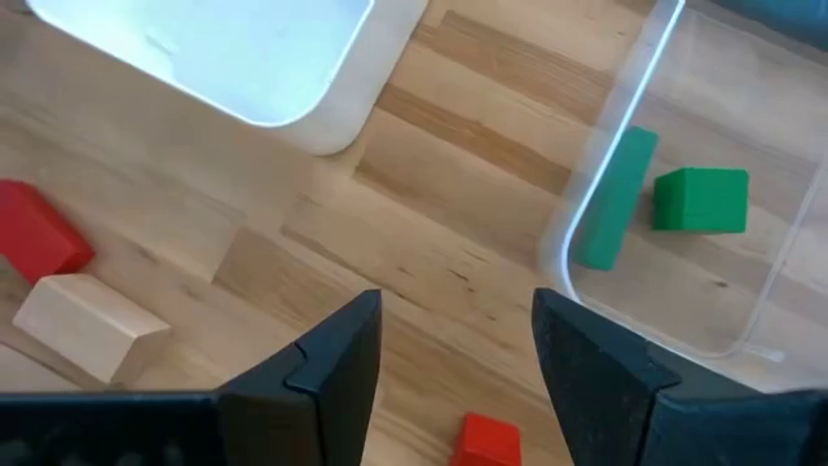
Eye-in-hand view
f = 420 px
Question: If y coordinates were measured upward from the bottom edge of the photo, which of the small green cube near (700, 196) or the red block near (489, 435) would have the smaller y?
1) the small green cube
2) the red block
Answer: 2

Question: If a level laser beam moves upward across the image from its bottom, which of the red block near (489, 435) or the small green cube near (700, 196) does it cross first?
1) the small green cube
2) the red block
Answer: 2

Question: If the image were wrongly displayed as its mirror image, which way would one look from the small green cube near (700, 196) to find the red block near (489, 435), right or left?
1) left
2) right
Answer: 2

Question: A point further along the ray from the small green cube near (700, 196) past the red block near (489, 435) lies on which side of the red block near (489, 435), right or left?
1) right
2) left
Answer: 2

